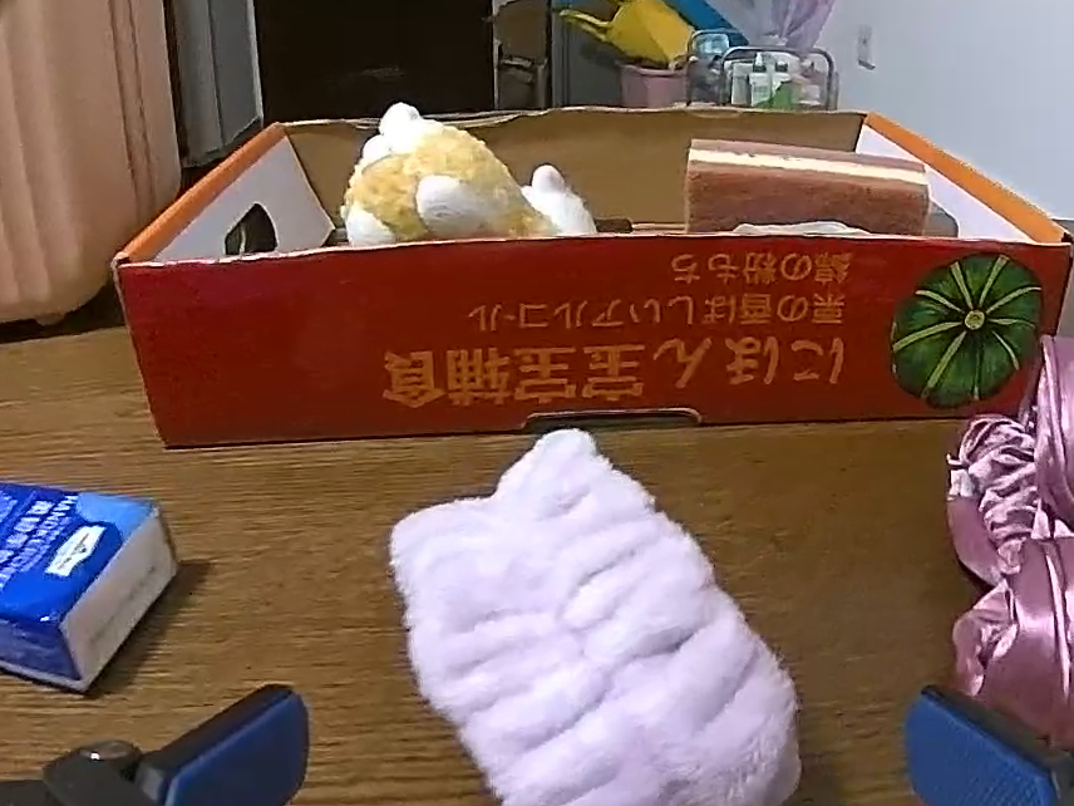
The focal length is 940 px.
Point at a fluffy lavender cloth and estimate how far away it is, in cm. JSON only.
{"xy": [591, 662], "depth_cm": 16.2}
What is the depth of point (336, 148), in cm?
46.9
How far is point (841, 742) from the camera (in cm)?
20.1
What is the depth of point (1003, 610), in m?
0.213
